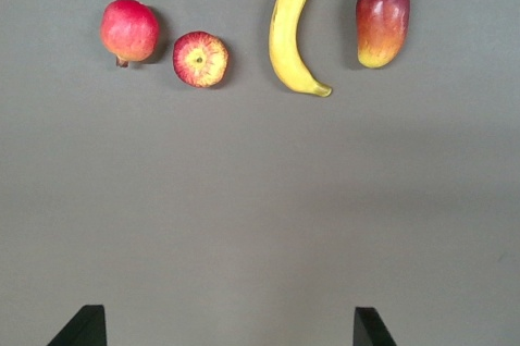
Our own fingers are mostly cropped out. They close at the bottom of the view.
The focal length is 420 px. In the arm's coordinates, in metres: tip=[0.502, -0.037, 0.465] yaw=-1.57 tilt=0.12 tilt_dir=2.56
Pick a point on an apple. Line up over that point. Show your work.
Apple: at (200, 53)
Spot straight below the gripper: (269, 152)
Offset right in the image ≈ -0.085 m
Offset up in the image ≈ 0.139 m
Image right, in the arm's axes = (cos(yaw), sin(yaw)) = (cos(-1.57), sin(-1.57)) = (0.001, -1.000)
Image up, in the arm's axes = (-sin(yaw), cos(yaw)) = (1.000, 0.001)
Move = offset right × image right + offset up × image up = -0.085 × (0.001, -1.000) + 0.139 × (1.000, 0.001) = (0.139, 0.085) m
Goal = tip + move = (0.502, -0.037) + (0.139, 0.085) = (0.641, 0.048) m
Length of the move = √(0.139² + 0.085²) = 0.163 m
Lined up before the move (within 0.02 m)? 0.163 ≥ 0.02, so no
